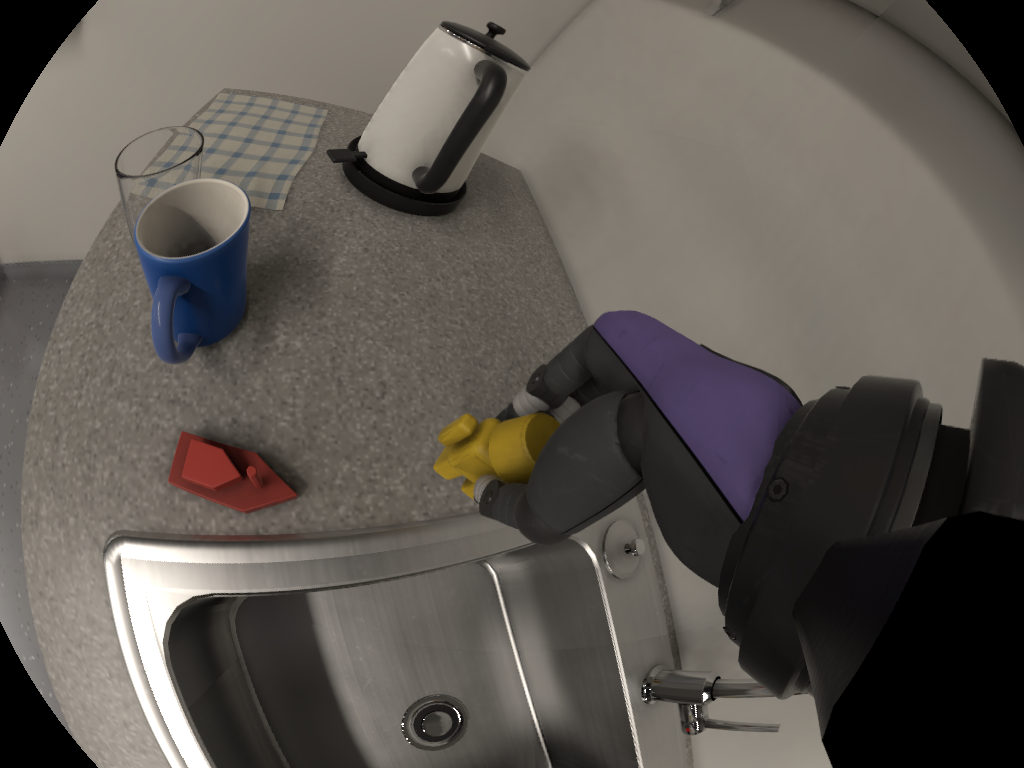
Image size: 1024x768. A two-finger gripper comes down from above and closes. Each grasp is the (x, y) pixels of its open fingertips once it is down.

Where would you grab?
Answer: [[136, 287], [258, 246]]

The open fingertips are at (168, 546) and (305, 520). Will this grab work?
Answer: No

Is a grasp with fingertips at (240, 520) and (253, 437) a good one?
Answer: Yes

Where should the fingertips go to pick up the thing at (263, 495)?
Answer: [[155, 485], [287, 457]]

